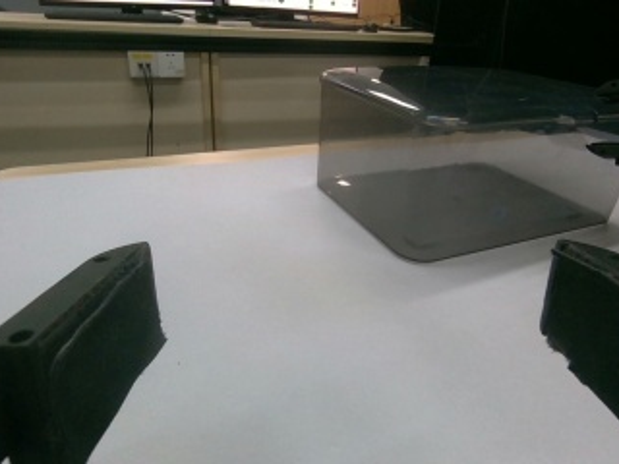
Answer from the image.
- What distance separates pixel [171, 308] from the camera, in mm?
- I'd estimate 239 mm.
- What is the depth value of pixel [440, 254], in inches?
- Approximately 11.5 in.
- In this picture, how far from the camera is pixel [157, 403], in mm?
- I'd estimate 183 mm.
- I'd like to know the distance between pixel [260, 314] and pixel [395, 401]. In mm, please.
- It comes to 87 mm.
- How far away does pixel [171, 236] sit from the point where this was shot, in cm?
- 30.8 cm from the camera.
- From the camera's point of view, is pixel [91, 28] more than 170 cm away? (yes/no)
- No
